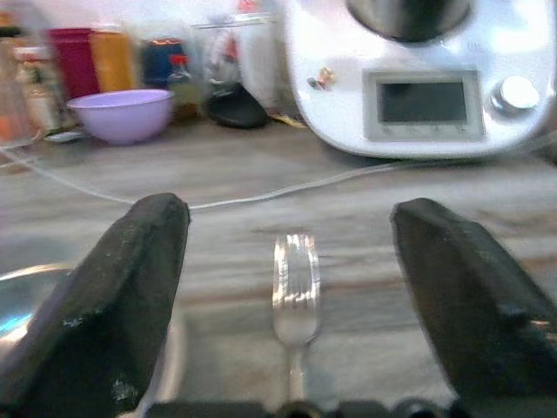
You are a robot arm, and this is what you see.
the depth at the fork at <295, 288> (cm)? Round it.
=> 20 centimetres.
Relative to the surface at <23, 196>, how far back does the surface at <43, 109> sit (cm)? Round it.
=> 18 centimetres.
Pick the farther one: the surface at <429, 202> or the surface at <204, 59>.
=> The surface at <204, 59>.
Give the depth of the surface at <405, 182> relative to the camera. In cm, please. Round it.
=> 34 centimetres.
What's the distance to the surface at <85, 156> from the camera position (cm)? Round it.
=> 47 centimetres.
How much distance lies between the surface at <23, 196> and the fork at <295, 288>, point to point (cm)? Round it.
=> 31 centimetres.
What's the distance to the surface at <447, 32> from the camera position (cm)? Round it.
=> 39 centimetres.
